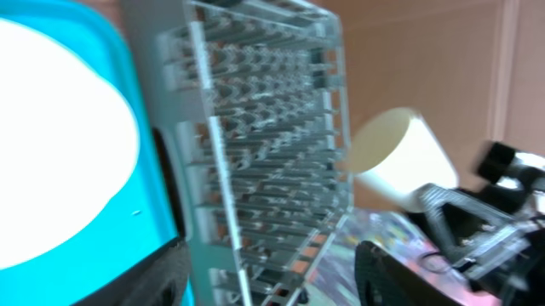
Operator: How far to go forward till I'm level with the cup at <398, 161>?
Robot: 134 mm
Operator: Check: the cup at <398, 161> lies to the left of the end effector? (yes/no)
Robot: no
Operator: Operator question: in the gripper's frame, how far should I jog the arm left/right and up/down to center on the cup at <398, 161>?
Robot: 105 mm to the right, 35 mm down
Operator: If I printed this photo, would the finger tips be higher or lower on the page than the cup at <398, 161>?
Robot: lower
